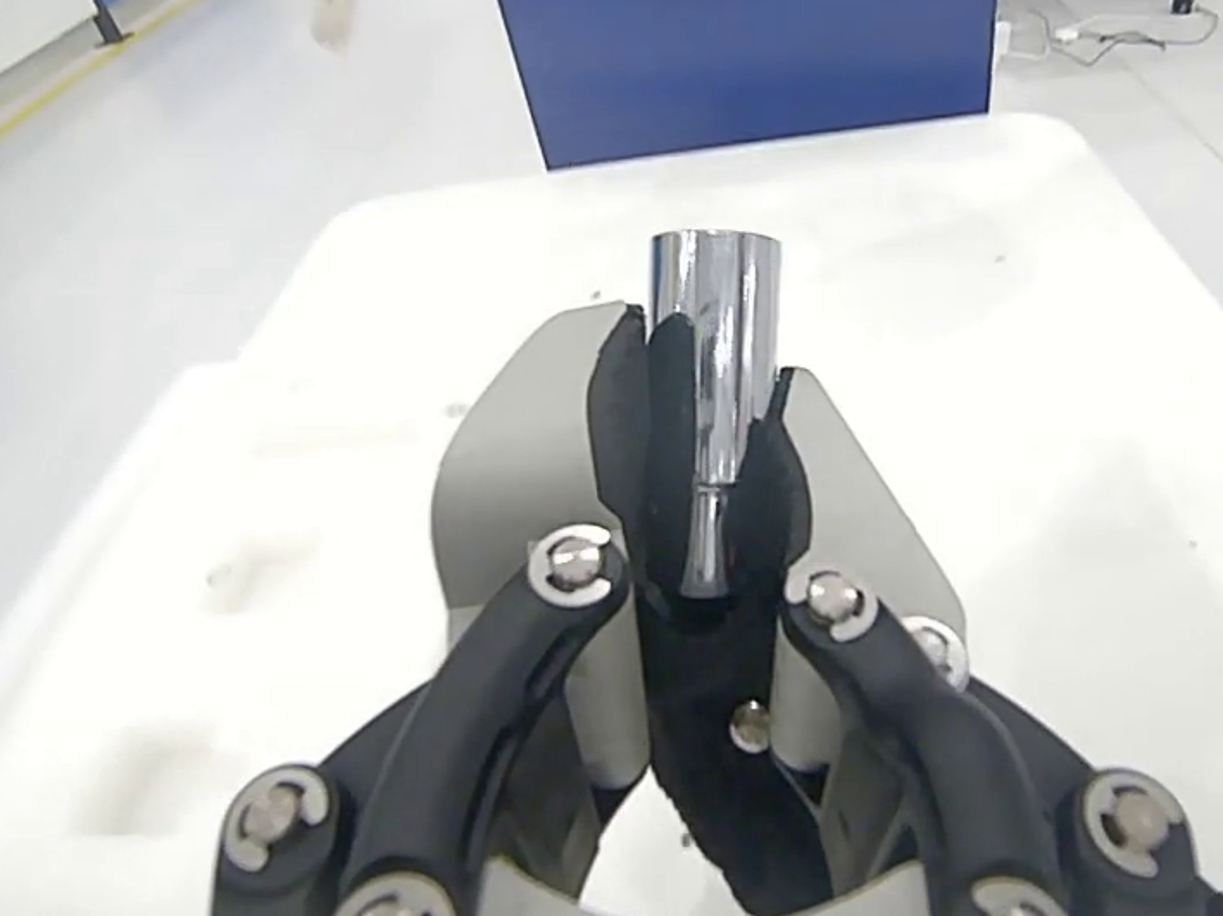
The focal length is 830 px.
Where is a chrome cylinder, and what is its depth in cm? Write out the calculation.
Location: (704, 280)
Edge pixels: (701, 598), (717, 232)
Apparent size = √((717 - 701)² + (598 - 232)²) = 366 px
Physical size ≈ 5.2 cm
Depth = focal length · physical size / apparent size = 830 · 5.2 / 366 = 11.8 cm
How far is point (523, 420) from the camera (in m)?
0.098
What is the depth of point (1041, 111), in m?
1.991
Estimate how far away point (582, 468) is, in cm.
9.3
